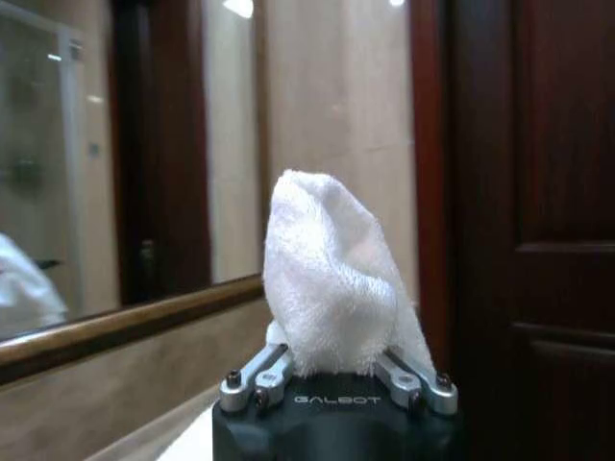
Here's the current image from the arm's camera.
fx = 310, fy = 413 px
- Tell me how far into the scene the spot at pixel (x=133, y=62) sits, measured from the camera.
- 1487 mm
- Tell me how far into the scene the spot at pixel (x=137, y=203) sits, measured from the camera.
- 1535 mm
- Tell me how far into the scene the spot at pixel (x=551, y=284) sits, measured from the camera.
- 671 mm
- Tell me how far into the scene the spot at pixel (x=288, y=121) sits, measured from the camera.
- 947 mm
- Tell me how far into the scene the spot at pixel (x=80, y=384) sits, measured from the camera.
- 499 mm
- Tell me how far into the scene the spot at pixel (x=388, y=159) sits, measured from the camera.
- 773 mm
